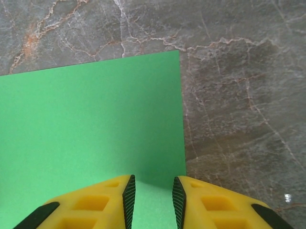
| depth to the flat paper at (86, 129) | 4.2 in |
| depth to the spot at (277, 196) | 3.0 in |
| depth to the spot at (174, 148) | 3.5 in |
| depth to the spot at (184, 144) | 3.5 in |
